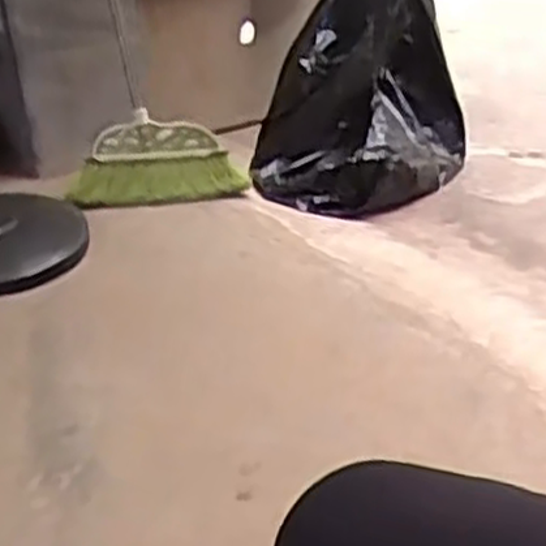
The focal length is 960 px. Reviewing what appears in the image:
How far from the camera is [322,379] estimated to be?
1378 mm

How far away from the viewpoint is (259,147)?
2312 millimetres

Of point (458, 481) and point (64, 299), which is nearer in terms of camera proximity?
point (458, 481)

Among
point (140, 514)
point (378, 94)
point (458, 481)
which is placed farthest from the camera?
point (378, 94)

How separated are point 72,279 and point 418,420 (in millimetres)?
620

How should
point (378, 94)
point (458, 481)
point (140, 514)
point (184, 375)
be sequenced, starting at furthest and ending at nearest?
1. point (378, 94)
2. point (184, 375)
3. point (140, 514)
4. point (458, 481)

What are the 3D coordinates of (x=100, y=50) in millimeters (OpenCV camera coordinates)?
(-311, -400, 1808)

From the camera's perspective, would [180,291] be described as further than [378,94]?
No

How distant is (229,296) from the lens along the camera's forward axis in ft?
5.060

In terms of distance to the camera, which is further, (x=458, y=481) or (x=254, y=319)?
(x=254, y=319)

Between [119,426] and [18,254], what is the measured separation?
48.9cm

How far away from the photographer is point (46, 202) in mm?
1789

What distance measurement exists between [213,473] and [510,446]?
15.10 inches

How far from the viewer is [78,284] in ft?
5.103

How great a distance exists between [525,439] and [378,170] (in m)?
0.736

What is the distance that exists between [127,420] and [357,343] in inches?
15.69

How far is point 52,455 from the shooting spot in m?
1.194

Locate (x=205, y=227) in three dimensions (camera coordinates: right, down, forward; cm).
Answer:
(-12.2, -8.0, 176.4)

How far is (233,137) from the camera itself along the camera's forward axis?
2148mm

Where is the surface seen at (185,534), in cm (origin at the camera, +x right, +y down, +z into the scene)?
(-10.4, 31.2, 112.0)

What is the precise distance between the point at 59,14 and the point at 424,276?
92.5 cm

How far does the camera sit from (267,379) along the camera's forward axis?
1347 mm

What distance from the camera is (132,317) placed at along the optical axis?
152.2 centimetres
